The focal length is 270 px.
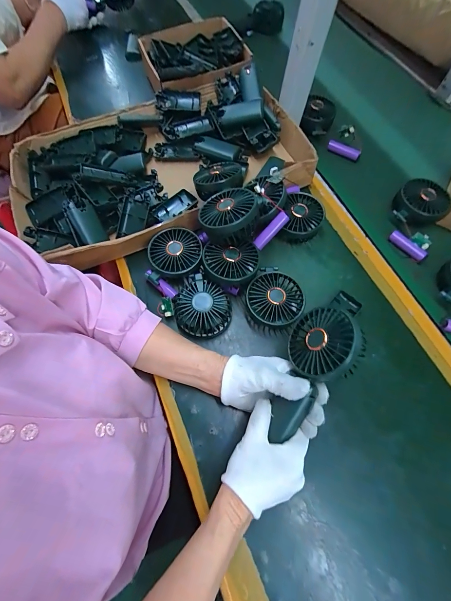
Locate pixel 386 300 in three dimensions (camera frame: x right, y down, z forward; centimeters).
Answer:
(26.1, 0.0, 45.4)

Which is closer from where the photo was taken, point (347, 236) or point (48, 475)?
point (48, 475)

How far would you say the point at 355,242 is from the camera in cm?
50.0

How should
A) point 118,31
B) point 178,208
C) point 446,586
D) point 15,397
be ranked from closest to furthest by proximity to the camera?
1. point 15,397
2. point 446,586
3. point 178,208
4. point 118,31

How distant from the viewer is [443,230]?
0.526 m

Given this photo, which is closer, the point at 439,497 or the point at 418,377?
the point at 439,497

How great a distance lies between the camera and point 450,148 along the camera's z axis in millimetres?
623

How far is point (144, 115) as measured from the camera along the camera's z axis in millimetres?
553

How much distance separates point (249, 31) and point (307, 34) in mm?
471

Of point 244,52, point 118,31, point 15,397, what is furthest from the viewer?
point 118,31

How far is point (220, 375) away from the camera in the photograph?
14.02 inches

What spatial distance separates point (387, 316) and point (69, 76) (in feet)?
2.838

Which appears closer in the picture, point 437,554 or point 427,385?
point 437,554

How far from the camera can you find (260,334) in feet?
1.430

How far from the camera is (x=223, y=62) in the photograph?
1.947 ft

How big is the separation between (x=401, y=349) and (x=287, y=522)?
0.951ft

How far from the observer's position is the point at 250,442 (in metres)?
0.318

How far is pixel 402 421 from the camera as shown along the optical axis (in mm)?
389

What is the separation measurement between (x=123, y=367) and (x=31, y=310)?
122 mm

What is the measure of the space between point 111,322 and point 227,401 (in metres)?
0.182

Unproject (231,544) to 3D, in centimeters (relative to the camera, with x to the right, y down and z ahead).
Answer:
(0.5, 24.8, 27.7)

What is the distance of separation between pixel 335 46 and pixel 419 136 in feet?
1.230

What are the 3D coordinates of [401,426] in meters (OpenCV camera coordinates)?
(0.243, 0.174, 0.386)
